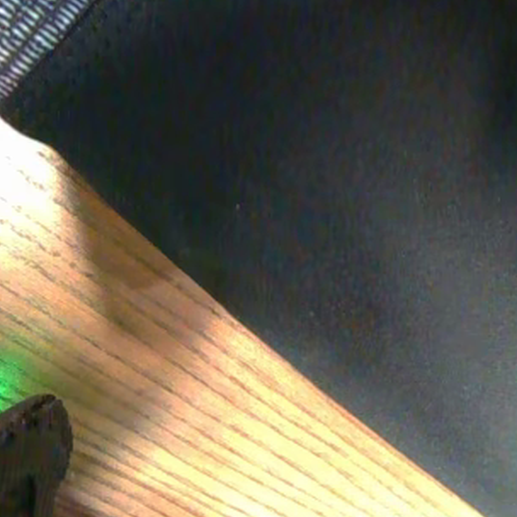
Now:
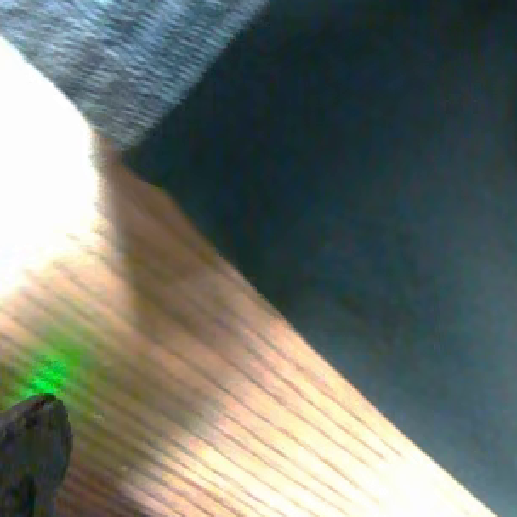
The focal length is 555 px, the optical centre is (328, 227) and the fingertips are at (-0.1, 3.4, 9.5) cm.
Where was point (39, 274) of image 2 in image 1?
out of view
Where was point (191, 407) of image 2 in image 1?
[138, 409]
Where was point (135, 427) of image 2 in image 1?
[81, 433]
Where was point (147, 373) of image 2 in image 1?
[90, 378]
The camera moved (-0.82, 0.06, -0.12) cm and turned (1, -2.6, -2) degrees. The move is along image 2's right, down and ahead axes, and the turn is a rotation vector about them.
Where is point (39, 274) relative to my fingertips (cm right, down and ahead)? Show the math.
Match in image 1: out of view, so can't triangulate
Depth by eye ≈ 11.6 cm
Right of the camera = (x - centre x) * depth / focal length = (39 - 328) * 11.6 / 555 = -6.0 cm
Down from the camera = (y - centre y) * depth / focal length = (274 - 227) * 11.6 / 555 = 1.0 cm
Offset = (right, down, depth) - fingertips = (-6.0, 1.0, 11.6) - (-0.1, 3.4, 9.5) = (-5.9, -2.4, 2.1) cm
Between the fingers? no
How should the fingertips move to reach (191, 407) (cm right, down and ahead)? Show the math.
Match in image 1: (138, 409)
Lens distortion: small
Without the rotation = (138, 409) rotated by (-1, 2.6, 2) degrees = (158, 411)
Shift in x = 158 - 191 = -33 px
Pixels from centre = 158 - 328 = -170 px
Depth = (focal length * move right - pixels from centre * move ahead) / shift = (555 * (-0.82) - (-170) * (-0.12)) / (-33) = (-455.1 - 20.4) / (-33) = -475.5 / (-33) = 14.4 cm
Right of the camera = (x - centre x) * depth / focal length = (191 - 328) * 14.4 / 555 = -3.6 cm
Down from the camera = (y - centre y) * depth / focal length = (407 - 227) * 14.4 / 555 = 4.7 cm
Offset = (right, down, depth) - fingertips = (-3.6, 4.7, 14.4) - (-0.1, 3.4, 9.5) = (-3.5, 1.3, 4.9) cm
Between the fingers? no
